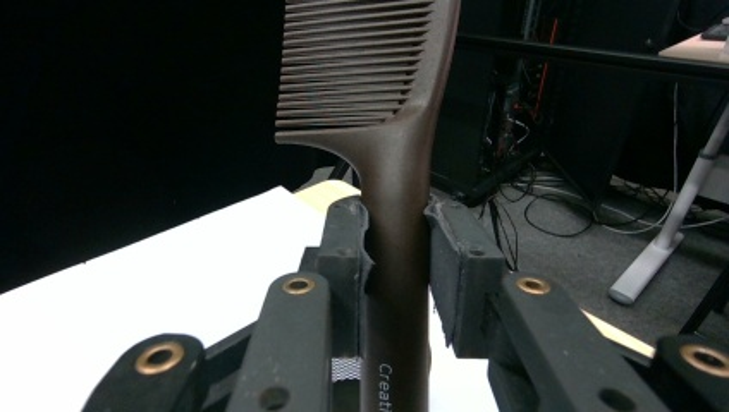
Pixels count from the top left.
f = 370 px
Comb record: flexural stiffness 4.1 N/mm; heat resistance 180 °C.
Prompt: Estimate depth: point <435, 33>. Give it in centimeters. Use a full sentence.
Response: The camera's distance to point <435, 33> comes out to 8.2 centimeters.

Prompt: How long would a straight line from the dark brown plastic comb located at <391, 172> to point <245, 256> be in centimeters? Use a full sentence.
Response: Point <245, 256> lies at a distance from the dark brown plastic comb located at <391, 172> of about 35.7 centimeters.

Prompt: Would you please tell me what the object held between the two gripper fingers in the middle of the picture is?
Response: It is a dark brown comb.

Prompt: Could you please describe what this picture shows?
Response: A robotic gripper is holding a dark brown comb upright above a white surface, with cables and a grey floor in the background.

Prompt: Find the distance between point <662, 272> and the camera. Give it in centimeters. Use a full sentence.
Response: The range from the camera to point <662, 272> is 125.1 centimeters.

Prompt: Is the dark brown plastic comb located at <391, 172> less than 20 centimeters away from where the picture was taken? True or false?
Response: True.

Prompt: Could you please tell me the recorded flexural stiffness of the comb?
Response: The comb's recorded flexural stiffness is 4.1 N/mm.

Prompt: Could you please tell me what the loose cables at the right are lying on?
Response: The grey floor

